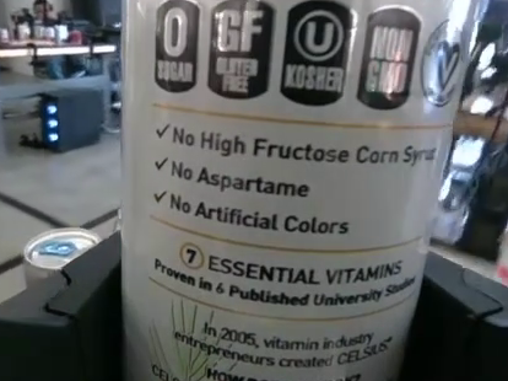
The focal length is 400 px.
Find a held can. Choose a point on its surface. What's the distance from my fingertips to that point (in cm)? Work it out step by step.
Where the fingertips would meet: at (247, 238), depth: about 11.0 cm
Held can: at (287, 165), depth: about 5.4 cm
Forward = object depth - fingertip depth = 5.4 - 11.0 = -5.6 cm
Right of the fingertips: about 0.0 cm
Down from the fingertips: about -2.0 cm
Distance = sqrt(forward^2 + right^2 + down^2) = sqrt((-5.6)^2 + 0.0^2 + (-2.0)^2) = 5.9 cm
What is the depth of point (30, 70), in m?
3.37
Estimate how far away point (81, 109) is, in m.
3.40
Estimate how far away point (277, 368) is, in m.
0.06
